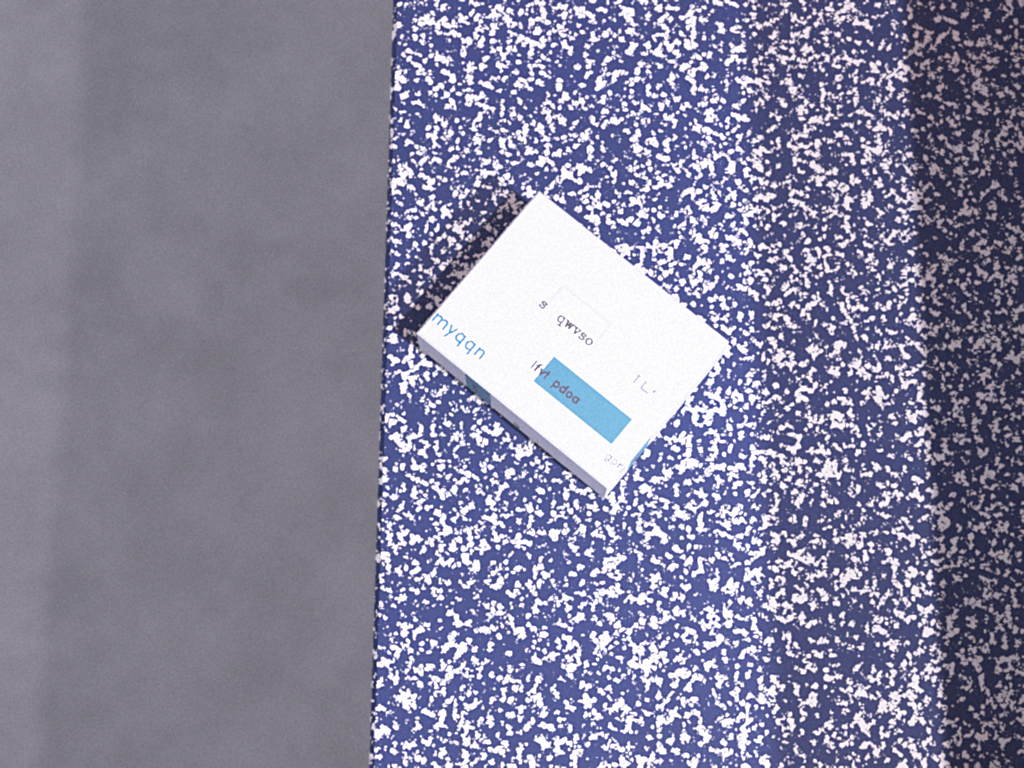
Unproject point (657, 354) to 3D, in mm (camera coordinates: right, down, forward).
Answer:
(52, -11, 678)

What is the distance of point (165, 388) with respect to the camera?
1393 millimetres

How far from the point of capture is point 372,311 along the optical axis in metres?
1.405

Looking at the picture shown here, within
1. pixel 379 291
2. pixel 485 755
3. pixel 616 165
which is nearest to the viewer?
pixel 485 755

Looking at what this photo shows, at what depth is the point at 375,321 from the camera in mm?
1403

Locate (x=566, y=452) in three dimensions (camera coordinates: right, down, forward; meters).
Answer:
(0.019, 0.024, 0.671)

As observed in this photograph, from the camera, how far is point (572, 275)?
684 mm

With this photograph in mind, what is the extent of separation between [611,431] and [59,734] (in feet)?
2.605

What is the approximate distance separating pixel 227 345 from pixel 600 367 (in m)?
0.762

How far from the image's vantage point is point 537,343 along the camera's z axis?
0.679 m

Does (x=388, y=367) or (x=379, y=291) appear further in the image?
(x=379, y=291)

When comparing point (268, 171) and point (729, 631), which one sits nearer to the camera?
point (729, 631)

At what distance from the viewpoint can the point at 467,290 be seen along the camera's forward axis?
26.87 inches

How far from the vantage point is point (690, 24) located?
730mm

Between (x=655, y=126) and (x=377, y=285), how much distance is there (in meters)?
0.704

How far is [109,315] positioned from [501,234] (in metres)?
0.775

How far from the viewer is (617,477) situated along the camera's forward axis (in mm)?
674
